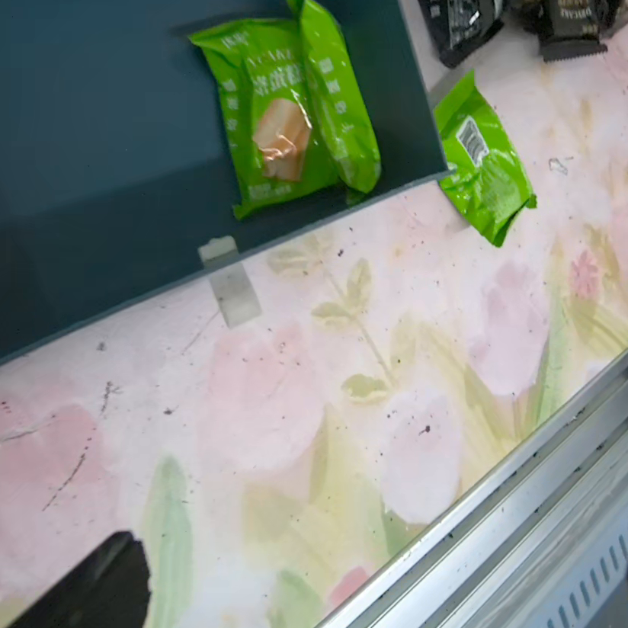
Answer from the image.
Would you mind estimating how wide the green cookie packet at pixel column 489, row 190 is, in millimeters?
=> 43 mm wide.
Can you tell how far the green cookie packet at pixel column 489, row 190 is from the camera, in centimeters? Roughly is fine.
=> It's about 27 cm away.
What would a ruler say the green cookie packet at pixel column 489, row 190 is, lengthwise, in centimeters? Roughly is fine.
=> Roughly 7 cm.
